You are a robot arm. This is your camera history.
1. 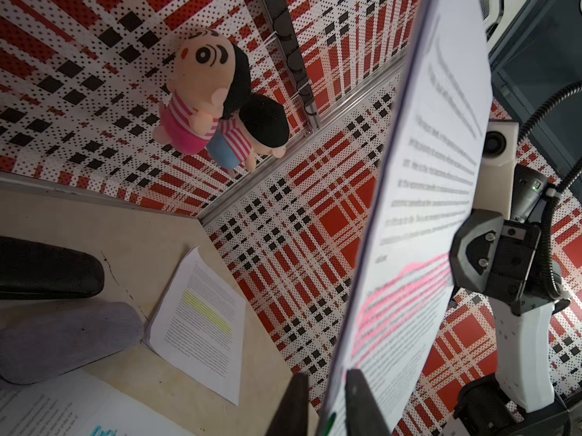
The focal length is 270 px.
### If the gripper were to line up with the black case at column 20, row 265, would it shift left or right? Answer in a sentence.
The lateral correction needed for the black case at column 20, row 265 is to the left.

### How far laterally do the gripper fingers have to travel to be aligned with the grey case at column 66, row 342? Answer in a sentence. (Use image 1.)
To line the gripper up with the grey case at column 66, row 342, it needs to move 28.0 centimeters to the left.

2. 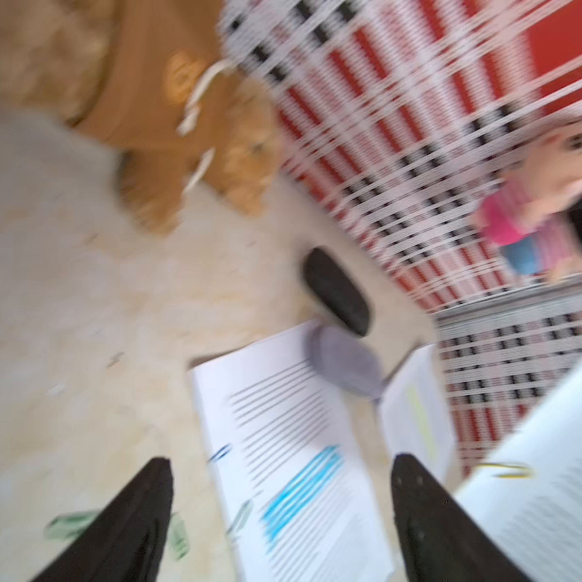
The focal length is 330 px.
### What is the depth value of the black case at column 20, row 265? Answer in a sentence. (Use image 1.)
The estimated depth of the black case at column 20, row 265 from the camera is 29.4 centimeters.

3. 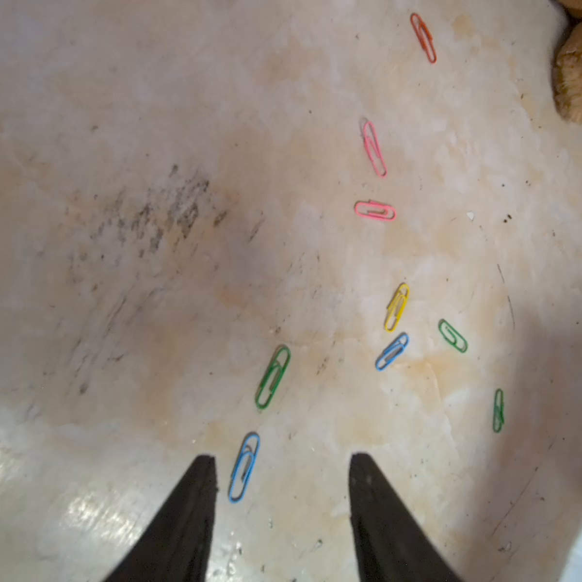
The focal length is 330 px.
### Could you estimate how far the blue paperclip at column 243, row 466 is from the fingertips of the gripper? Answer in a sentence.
The distance separating the blue paperclip at column 243, row 466 from the fingertips is 6.1 centimeters.

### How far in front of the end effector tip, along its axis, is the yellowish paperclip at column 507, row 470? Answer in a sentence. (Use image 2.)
The approach-axis offset between the TCP and the yellowish paperclip at column 507, row 470 is 10.5 centimeters.

